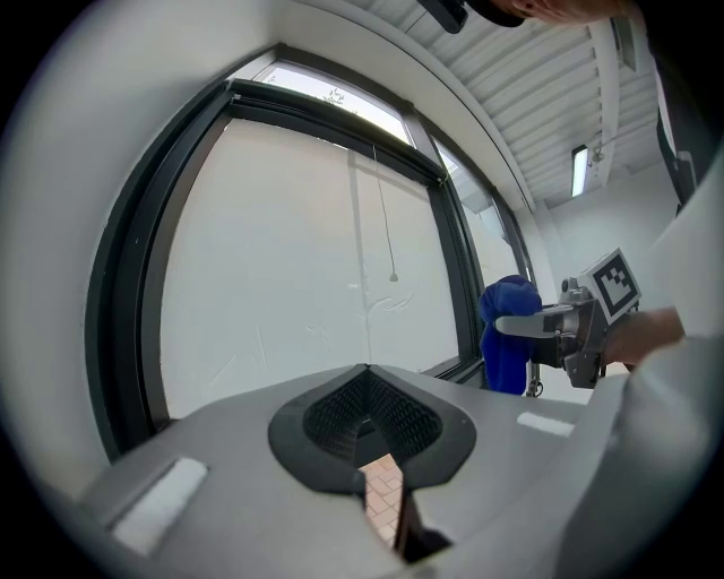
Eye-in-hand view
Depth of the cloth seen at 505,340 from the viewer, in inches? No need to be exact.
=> I'd say 7 inches.
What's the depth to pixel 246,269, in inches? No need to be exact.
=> It's 11 inches away.
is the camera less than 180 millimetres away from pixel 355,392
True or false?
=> True
